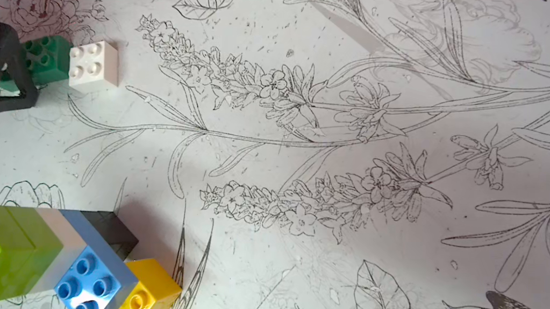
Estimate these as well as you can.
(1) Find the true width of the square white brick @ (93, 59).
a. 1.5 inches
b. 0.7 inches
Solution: a. 1.5 inches
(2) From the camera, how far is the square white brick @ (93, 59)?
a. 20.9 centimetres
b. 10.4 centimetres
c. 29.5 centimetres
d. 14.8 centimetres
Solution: c. 29.5 centimetres
